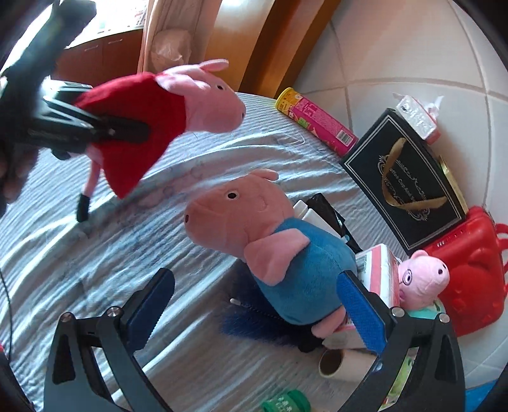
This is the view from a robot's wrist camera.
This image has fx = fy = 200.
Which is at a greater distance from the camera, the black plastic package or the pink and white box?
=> the black plastic package
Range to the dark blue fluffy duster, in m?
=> 0.20 m
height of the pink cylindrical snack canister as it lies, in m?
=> 0.06 m
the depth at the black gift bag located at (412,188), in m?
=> 0.29 m
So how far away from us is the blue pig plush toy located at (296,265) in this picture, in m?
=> 0.15 m
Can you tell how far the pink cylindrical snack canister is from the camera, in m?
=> 0.39 m
